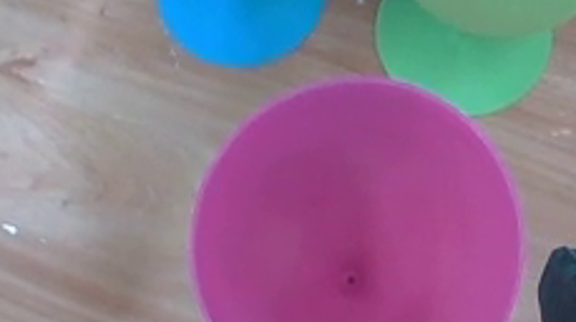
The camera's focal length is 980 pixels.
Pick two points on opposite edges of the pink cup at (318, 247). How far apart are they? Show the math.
Real size ~ 8.2 cm
Edges: (192, 247), (524, 247)
Size in pixels = 524 - 192 = 332 px
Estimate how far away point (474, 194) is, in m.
0.260
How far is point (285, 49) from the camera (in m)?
0.421
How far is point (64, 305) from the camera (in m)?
0.407
